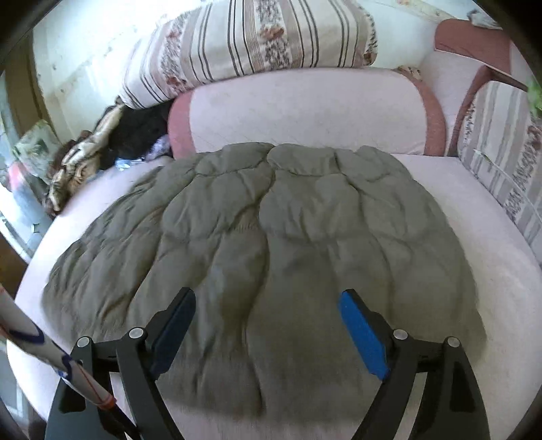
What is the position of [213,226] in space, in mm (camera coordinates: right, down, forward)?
(-45, -6, 169)

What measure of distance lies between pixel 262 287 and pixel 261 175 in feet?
0.40

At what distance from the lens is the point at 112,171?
0.55 m

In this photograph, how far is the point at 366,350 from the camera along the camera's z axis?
0.240ft

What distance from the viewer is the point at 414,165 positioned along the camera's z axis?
386mm

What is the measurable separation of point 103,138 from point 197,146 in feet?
1.40

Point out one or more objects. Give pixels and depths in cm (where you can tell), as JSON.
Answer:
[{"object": "pink bolster", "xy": [305, 111], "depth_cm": 42.1}, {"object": "pink mattress", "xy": [501, 270]}, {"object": "olive-green quilted jacket", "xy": [271, 237], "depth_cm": 16.0}]

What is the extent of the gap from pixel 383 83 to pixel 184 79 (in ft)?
1.75

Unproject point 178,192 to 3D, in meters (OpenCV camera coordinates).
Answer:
(-0.096, -0.045, 0.207)

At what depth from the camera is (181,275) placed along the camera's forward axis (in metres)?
0.14

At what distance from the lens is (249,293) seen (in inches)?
5.20

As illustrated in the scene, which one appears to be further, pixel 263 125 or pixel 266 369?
pixel 263 125

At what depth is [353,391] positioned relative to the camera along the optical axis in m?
0.09

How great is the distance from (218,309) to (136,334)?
6.7 cm

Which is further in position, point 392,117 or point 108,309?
point 392,117

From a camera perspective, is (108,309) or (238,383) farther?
(108,309)

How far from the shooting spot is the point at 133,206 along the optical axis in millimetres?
204

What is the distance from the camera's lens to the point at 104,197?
460 millimetres
